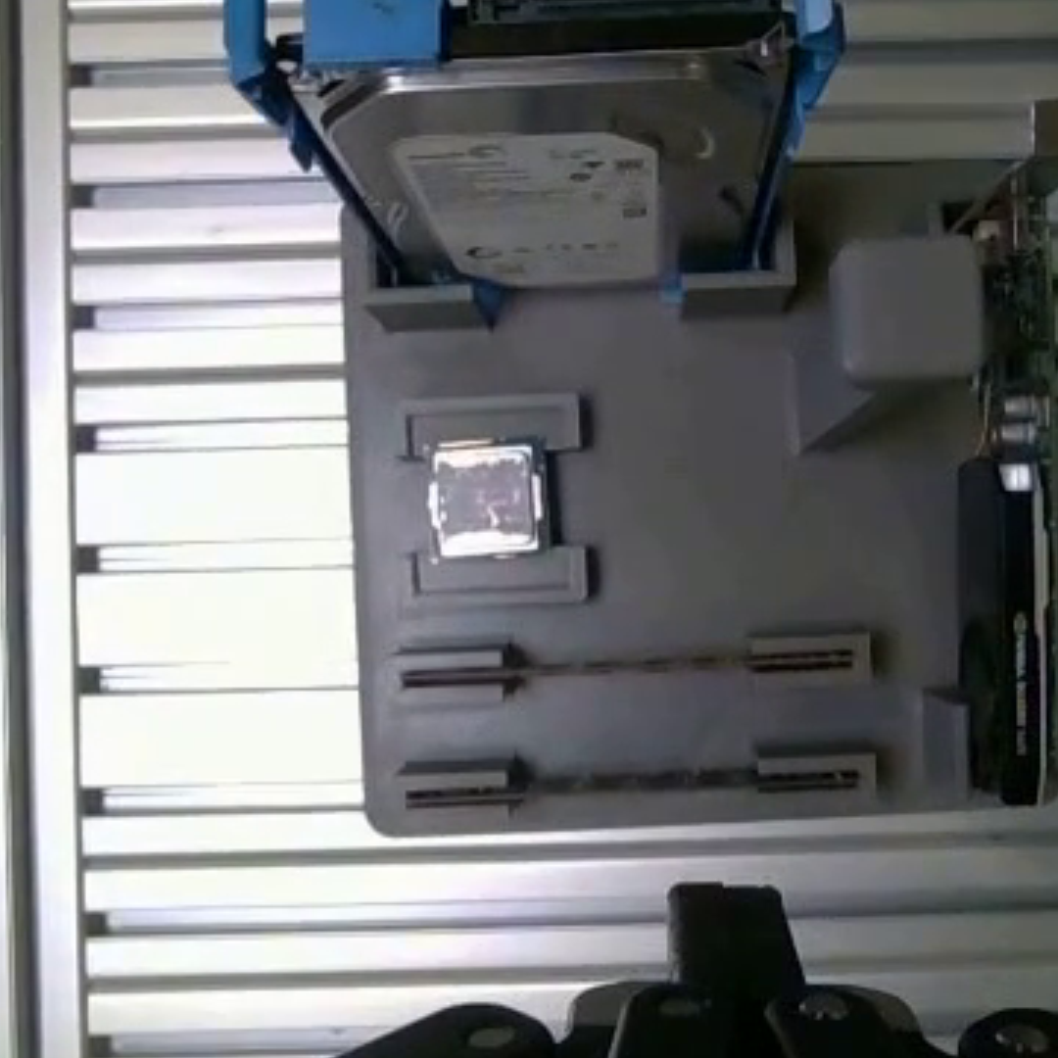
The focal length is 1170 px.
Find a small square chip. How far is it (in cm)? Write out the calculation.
Pixel: (486, 498)
Endpoints: (489, 442), (489, 556)
Span in the image = 556 - 442 = 114 px
Physical span ~ 3.5 cm
Distance = focal length * physical span / span in the image = 1170 * 3.5 / 114 = 35.9 cm
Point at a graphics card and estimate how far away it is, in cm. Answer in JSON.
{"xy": [1012, 636], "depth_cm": 29.6}
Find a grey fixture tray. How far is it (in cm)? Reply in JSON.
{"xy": [668, 480], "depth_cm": 36.6}
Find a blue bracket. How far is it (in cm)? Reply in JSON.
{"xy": [374, 16], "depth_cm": 21.7}
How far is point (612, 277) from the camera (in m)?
0.35
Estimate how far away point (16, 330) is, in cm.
38.0
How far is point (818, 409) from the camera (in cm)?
33.4
